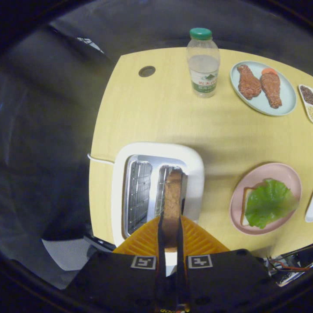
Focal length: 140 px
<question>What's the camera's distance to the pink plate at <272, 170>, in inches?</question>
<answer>10.0 in.</answer>
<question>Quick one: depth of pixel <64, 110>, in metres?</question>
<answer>0.478 m.</answer>
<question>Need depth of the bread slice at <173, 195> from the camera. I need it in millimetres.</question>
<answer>124 mm.</answer>
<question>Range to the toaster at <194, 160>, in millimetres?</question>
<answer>165 mm.</answer>
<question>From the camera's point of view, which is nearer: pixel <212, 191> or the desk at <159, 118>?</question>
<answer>Pixel <212, 191>.</answer>
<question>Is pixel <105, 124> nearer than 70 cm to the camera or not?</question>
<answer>Yes.</answer>
